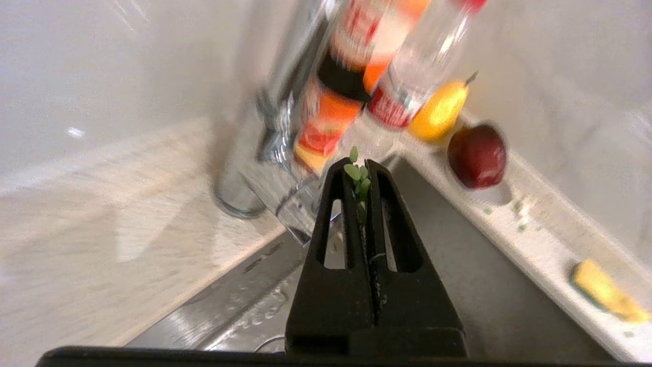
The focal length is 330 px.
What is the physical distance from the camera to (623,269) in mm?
466

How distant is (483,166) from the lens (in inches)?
18.01

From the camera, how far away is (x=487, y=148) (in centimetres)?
45.7

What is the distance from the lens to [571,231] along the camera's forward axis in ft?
1.62

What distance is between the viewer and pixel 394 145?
491mm

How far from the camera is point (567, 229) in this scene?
497mm

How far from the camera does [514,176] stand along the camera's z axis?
0.53 meters
